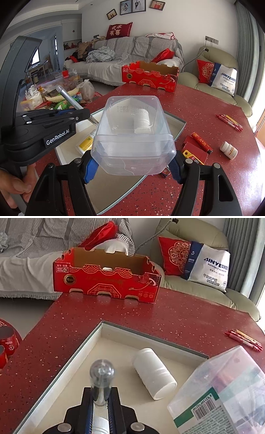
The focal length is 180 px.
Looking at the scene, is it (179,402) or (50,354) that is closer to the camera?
(179,402)

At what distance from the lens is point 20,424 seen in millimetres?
128

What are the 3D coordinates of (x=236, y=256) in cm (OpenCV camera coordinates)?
(104.2, -69.7, 140.9)

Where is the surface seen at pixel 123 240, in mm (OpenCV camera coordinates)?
(-46, -655, 1236)

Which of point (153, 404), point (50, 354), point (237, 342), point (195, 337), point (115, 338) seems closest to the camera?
point (153, 404)

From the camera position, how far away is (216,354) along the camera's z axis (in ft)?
1.23

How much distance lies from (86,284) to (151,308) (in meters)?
0.19

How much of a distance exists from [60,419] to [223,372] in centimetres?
18.4

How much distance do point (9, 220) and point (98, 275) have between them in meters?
1.85

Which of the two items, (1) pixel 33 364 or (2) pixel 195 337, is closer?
(1) pixel 33 364

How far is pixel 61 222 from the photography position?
1415 mm

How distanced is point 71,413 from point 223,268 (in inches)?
51.37

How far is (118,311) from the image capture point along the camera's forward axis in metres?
0.43

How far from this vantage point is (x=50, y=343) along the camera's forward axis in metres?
0.29

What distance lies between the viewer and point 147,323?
0.41 metres

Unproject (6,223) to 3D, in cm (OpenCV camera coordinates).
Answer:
(-131.1, -123.0, 134.9)

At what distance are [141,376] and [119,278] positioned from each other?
29.8 centimetres

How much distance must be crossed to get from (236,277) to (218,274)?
50.5cm

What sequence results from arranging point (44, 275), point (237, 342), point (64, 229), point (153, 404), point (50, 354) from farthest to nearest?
1. point (64, 229)
2. point (44, 275)
3. point (237, 342)
4. point (50, 354)
5. point (153, 404)

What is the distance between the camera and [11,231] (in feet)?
4.51

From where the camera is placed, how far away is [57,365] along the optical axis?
251 millimetres

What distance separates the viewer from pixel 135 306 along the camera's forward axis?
47.8 centimetres
